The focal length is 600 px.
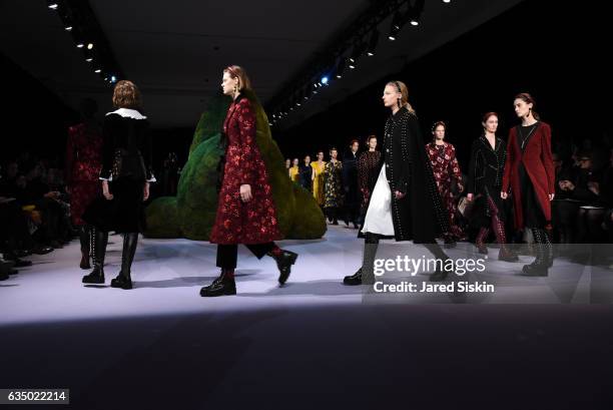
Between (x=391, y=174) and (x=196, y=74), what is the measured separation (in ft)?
38.5

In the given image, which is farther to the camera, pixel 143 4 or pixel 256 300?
pixel 143 4

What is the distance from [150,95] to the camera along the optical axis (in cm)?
1747

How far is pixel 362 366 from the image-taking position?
2.45 meters

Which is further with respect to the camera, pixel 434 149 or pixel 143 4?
pixel 143 4

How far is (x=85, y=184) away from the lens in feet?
17.1

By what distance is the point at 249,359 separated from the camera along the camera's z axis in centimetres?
255

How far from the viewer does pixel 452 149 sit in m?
6.83

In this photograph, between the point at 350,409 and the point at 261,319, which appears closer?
the point at 350,409

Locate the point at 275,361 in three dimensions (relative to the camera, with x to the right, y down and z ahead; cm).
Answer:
(-13, 66, 252)

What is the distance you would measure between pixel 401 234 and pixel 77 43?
7715mm

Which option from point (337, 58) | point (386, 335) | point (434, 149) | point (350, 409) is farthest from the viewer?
point (337, 58)

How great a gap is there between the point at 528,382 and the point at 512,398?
0.20 m

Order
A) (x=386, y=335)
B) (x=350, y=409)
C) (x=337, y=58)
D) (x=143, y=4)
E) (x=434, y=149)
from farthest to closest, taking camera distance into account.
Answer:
(x=337, y=58) → (x=143, y=4) → (x=434, y=149) → (x=386, y=335) → (x=350, y=409)

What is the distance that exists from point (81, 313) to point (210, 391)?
1.67 metres

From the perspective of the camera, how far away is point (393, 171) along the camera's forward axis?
4.14m

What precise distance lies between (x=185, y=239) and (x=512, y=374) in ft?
22.3

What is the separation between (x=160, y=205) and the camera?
8867 mm

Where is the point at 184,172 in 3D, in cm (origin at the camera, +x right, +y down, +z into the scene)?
(-169, -45, 834)

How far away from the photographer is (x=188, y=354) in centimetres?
263

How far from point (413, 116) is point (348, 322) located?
1.62m

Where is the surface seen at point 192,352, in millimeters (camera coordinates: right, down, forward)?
(-504, 653, 2660)

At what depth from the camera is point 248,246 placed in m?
4.14
